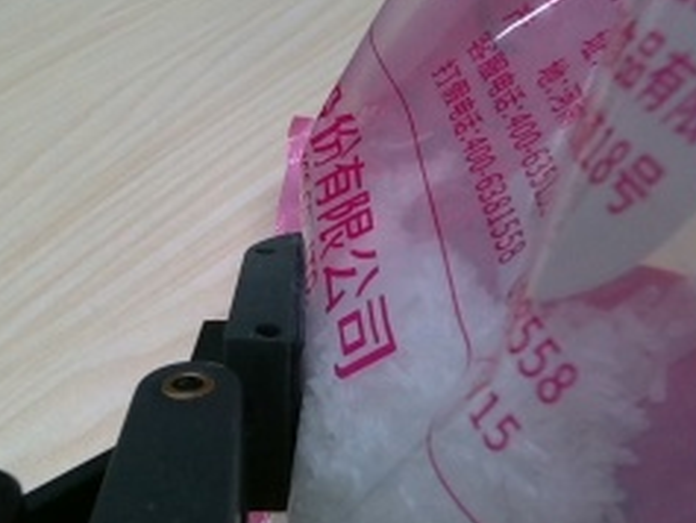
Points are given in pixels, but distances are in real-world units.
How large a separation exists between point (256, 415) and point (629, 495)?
0.145 ft

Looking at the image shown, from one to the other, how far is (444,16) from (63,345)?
0.130 m

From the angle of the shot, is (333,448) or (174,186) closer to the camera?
(333,448)

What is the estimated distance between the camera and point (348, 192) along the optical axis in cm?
11.1

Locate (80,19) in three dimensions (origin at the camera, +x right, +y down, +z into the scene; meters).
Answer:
(-0.124, -0.112, 0.296)

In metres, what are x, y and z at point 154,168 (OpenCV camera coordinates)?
(-0.067, -0.032, 0.219)

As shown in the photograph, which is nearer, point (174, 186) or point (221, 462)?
point (221, 462)

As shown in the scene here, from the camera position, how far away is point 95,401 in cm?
16.1

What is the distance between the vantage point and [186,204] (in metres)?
0.206

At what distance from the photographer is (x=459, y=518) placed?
0.068m

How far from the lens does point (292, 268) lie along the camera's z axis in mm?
100

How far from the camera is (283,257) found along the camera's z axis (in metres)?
0.104

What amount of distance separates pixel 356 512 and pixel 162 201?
0.509 feet

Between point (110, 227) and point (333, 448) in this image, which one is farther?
point (110, 227)

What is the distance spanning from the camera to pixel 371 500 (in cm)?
7.4

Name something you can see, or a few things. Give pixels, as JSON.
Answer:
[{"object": "bag", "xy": [527, 304]}]

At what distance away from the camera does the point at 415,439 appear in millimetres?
77

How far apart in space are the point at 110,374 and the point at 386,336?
10.5 cm
